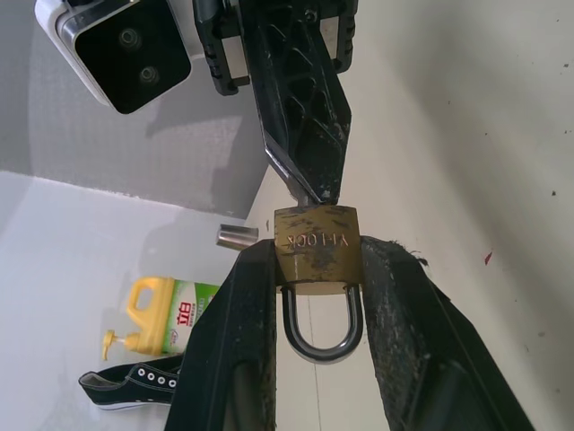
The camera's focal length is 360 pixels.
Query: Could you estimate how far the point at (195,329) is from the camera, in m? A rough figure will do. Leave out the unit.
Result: 0.07
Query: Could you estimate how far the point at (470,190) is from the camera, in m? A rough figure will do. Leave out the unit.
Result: 0.18
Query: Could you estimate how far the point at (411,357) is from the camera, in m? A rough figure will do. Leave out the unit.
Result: 0.06
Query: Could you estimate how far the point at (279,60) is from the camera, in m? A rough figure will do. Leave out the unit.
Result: 0.11
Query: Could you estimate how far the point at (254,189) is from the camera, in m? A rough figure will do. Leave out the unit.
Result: 0.82
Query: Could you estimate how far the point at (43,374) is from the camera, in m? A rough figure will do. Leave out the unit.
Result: 0.55
